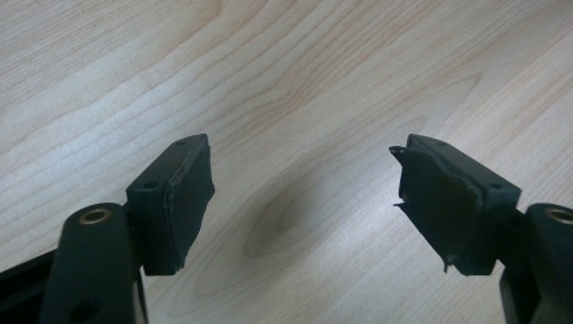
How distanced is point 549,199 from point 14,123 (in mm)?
293

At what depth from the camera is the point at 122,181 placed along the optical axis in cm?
14.6

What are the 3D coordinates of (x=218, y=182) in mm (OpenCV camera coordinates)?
(-35, 11, 151)

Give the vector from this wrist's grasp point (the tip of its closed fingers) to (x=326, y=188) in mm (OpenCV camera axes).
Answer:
(16, 19, 49)

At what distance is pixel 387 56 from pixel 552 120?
11.1cm

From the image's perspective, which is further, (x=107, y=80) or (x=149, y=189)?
(x=107, y=80)

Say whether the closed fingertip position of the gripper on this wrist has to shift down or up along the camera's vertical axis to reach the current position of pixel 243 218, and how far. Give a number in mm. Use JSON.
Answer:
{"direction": "down", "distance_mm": 33}

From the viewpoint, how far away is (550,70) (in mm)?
186

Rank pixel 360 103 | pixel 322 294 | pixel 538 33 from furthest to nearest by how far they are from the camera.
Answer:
pixel 538 33, pixel 360 103, pixel 322 294

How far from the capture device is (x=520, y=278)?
0.213 ft

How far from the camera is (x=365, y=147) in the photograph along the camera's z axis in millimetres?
163

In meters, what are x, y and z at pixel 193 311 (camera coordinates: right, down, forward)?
(-0.044, 0.071, 0.139)

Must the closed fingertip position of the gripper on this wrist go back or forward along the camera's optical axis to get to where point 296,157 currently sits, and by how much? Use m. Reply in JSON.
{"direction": "forward", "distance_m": 0.050}

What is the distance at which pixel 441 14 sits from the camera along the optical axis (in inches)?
7.27

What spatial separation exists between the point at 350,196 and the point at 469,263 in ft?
0.27

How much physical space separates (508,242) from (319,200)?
3.63 inches

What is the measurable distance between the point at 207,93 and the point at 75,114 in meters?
0.07

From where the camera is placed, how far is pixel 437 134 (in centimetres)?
16.9

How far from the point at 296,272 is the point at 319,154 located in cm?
6.2

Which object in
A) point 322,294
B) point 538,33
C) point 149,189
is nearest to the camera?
point 149,189

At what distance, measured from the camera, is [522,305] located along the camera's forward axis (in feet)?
0.21

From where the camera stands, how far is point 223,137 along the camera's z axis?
0.15 m

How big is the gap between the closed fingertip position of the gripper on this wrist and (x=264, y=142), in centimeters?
5.3

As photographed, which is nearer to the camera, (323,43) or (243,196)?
(243,196)

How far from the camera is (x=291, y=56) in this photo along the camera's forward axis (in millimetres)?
168

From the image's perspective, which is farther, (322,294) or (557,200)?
(557,200)

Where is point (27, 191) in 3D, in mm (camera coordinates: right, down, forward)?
(-125, 14, 140)
